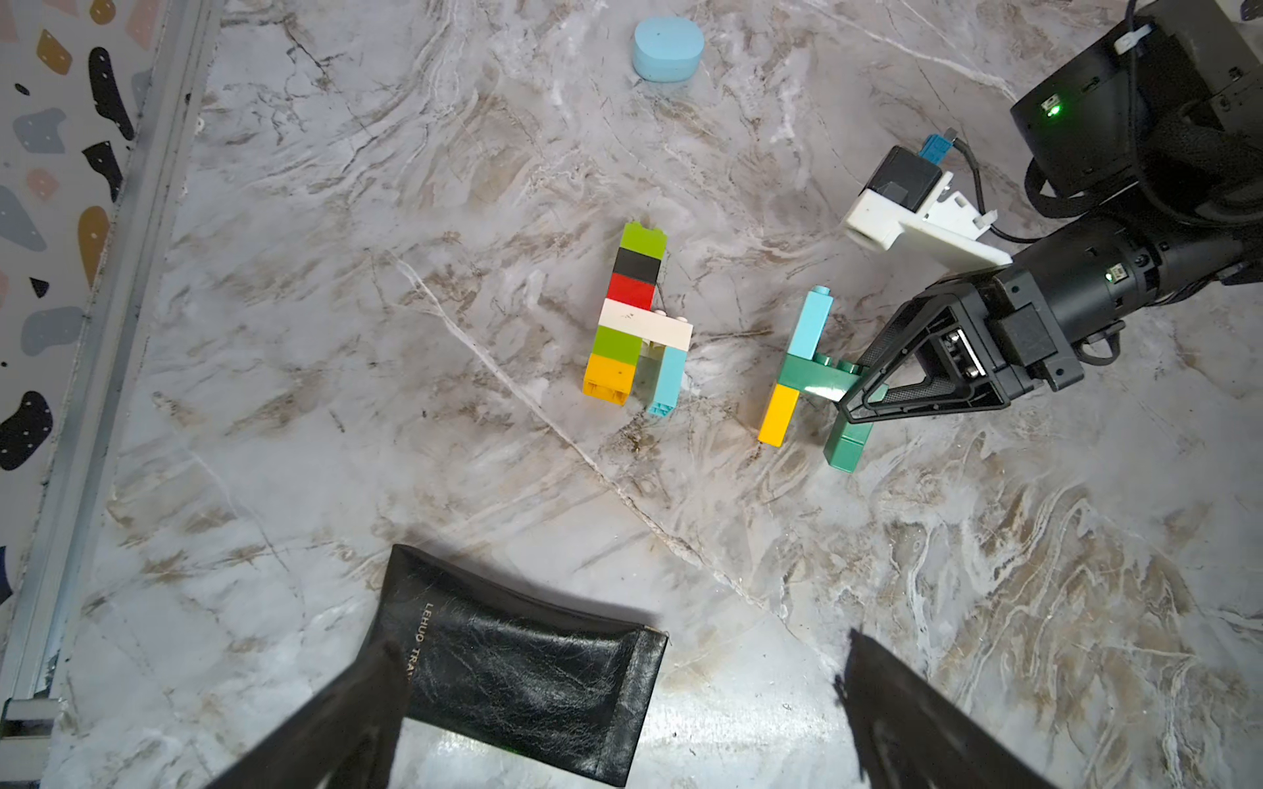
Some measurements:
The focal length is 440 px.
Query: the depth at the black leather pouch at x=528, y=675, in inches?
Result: 10.5
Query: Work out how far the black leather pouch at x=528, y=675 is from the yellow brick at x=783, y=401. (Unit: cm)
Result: 22.9
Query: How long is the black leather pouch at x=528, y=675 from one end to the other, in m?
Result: 0.173
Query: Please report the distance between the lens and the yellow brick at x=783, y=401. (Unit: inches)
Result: 11.8
